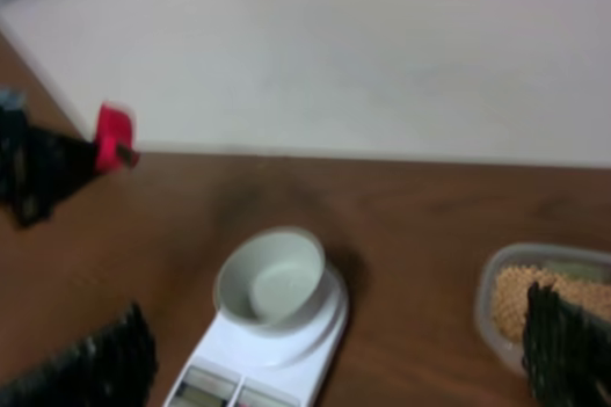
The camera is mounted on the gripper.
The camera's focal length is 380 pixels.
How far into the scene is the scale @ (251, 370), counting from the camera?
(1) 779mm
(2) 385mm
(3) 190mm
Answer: 2
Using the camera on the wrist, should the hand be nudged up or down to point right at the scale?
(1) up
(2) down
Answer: 2
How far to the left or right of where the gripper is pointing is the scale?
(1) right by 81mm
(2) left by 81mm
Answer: 2
